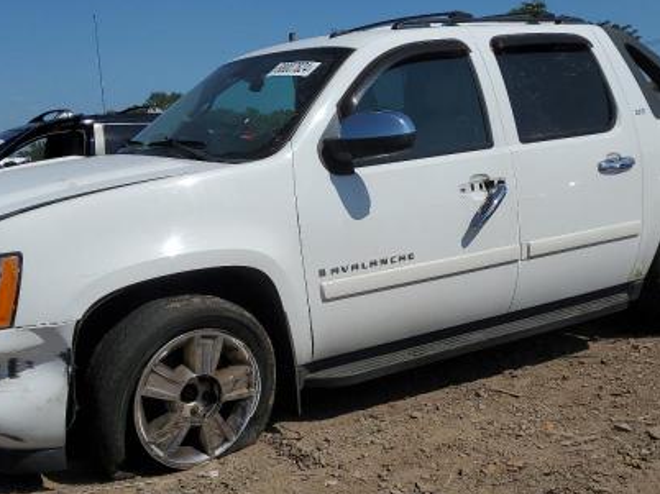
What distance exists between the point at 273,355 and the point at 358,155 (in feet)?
3.07

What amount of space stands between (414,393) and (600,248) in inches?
49.5

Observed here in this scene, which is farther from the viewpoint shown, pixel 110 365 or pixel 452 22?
pixel 452 22

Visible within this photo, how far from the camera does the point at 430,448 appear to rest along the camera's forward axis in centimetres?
405

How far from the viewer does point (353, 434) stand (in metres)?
4.28

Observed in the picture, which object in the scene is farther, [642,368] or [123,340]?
[642,368]

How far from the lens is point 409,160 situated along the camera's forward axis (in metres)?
4.27

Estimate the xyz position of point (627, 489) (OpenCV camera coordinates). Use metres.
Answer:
(1.14, 0.93, 3.53)

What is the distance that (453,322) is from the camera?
4.52m

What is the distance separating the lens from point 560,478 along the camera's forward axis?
366 centimetres

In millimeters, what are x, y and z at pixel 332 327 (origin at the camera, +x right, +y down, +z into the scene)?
(11, 357, 4104)

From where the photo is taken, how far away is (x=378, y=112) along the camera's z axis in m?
4.03

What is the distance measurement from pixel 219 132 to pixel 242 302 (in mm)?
916

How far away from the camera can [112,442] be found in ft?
11.8

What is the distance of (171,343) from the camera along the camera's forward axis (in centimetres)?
369

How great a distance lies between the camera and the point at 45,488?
3.75 metres

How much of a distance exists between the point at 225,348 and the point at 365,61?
1.48 meters

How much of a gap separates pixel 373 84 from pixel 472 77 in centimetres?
58

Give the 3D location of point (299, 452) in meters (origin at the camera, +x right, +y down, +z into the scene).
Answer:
(-0.13, 0.91, 4.06)

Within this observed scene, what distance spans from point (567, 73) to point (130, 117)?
4419 mm

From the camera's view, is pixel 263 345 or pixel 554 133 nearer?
pixel 263 345
